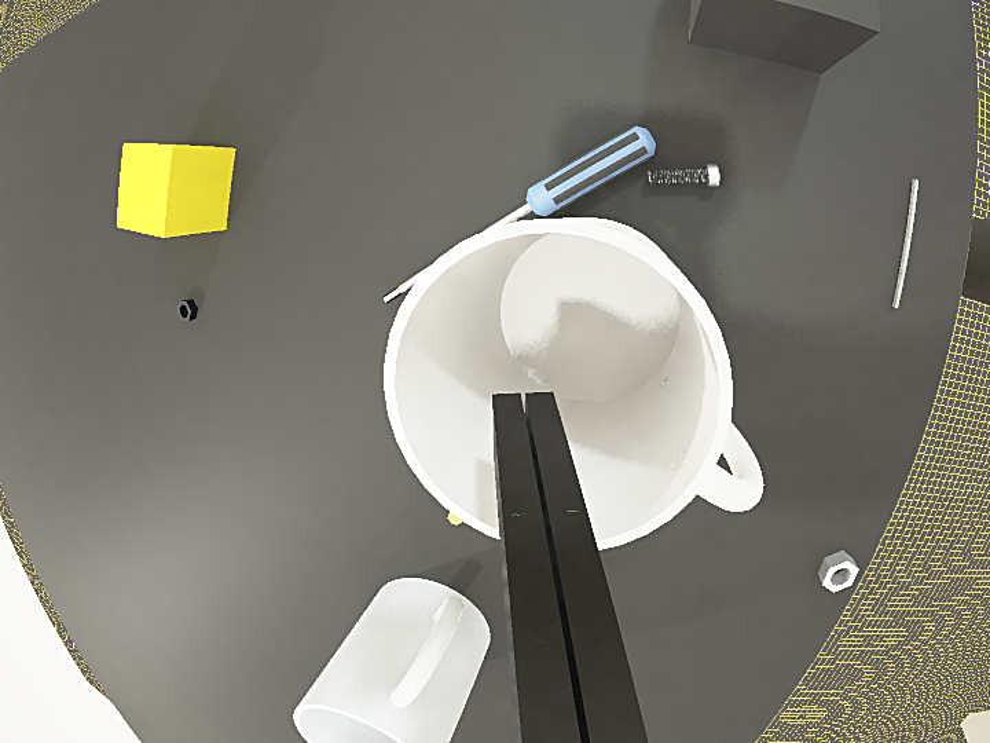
- sideways and up-down TCP shift to the block at <173, 189>: Left: 16.4 centimetres, up: 5.3 centimetres.
- required lateral move for the nut at <184, 313>: Left.
- TCP line-up move for the mug at <388, 659>: Left: 6.0 centimetres, down: 17.2 centimetres.
- fingertips to the bolt: 13.4 centimetres.
- claw tip to the nut at <839, 577> distance: 23.2 centimetres.
- the mug at <579, 351> lateral displacement from the jaws: Right: 3.6 centimetres.
- lateral and vertical gripper move to the screwdriver at <572, 182>: Right: 2.9 centimetres, up: 4.6 centimetres.
